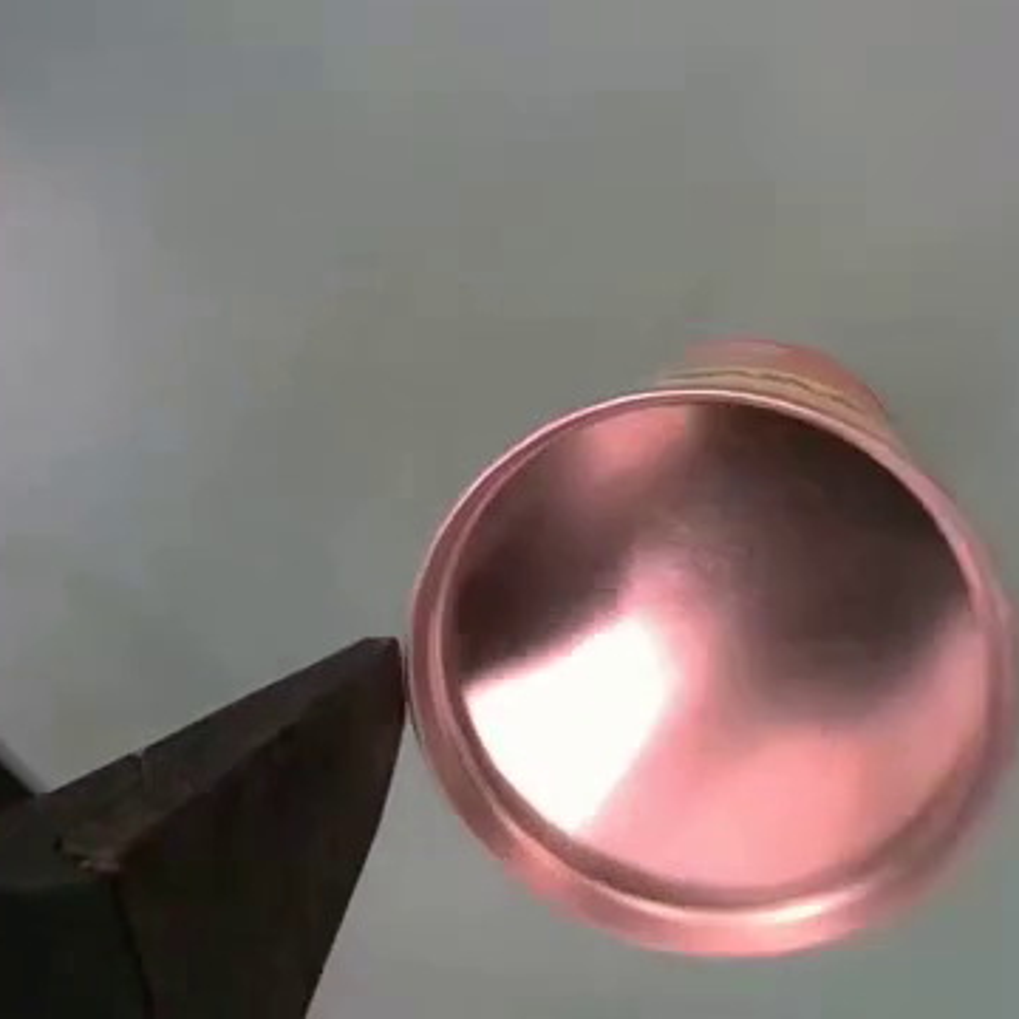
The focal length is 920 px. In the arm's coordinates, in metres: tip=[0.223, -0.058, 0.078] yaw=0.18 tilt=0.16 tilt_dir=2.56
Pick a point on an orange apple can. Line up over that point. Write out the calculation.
Orange apple can: at (714, 694)
Going straight down, the gripper lands at: (732, 677)
Gap right in the image ≈ -0.001 m
Gap up in the image ≈ 0.000 m
Image right, in the arm's axes = (cos(yaw), sin(yaw)) = (cos(0.18), sin(0.18)) = (0.984, 0.179)
Image up, in the arm's axes = (-sin(yaw), cos(yaw)) = (-0.179, 0.984)
Move = gap right × image right + gap up × image up = -0.001 × (0.984, 0.179) + 0.000 × (-0.179, 0.984) = (-0.001, 0.000) m
Goal = tip + move = (0.223, -0.058) + (-0.001, 0.000) = (0.222, -0.058) m
Length of the move = √((-0.001)² + 0.000²) = 0.001 m
Lined up already (within 0.02 m)? 0.001 < 0.02, so yes
